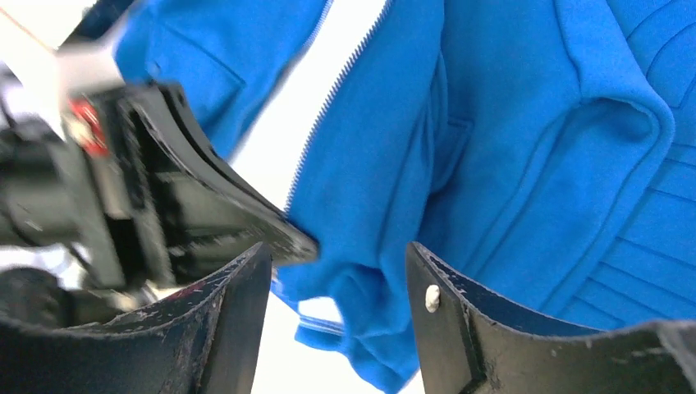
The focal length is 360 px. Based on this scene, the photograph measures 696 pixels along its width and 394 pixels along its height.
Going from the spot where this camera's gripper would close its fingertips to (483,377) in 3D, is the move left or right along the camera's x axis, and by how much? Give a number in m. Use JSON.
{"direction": "right", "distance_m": 0.030}

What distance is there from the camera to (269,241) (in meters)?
0.196

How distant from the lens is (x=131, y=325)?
62 millimetres

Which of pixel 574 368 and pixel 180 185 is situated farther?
pixel 180 185

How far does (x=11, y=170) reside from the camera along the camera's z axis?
155 mm

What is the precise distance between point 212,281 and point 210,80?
37.3cm

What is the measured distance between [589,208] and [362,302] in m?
0.149

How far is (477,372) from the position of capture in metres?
0.070

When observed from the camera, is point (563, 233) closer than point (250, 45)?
Yes

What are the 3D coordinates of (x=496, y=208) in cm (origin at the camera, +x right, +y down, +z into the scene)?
(9.7, 0.6, 23.1)

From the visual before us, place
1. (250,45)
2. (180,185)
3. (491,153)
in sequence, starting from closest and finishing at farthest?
(180,185) < (491,153) < (250,45)

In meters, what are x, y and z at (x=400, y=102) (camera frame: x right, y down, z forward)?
(0.028, -0.053, 0.194)

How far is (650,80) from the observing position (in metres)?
0.210

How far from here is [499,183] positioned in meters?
0.231

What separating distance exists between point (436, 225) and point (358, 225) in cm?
7.6

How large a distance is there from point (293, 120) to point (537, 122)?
0.219 m

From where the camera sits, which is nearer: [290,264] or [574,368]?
[574,368]

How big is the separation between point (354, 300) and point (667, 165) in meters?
0.199

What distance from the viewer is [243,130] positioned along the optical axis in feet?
1.248

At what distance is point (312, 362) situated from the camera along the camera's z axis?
1.008 ft

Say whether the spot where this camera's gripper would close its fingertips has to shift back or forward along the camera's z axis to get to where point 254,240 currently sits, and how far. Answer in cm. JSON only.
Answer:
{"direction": "forward", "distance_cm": 4.5}

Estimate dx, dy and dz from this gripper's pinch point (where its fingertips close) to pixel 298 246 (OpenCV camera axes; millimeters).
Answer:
(-24, 6, 51)

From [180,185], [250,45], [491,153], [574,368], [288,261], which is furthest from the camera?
[250,45]

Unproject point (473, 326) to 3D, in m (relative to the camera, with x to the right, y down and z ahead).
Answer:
(0.026, 0.026, 0.073)

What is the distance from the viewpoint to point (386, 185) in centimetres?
20.5

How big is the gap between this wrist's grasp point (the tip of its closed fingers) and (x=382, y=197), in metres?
0.065

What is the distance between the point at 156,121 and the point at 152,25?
1.224ft
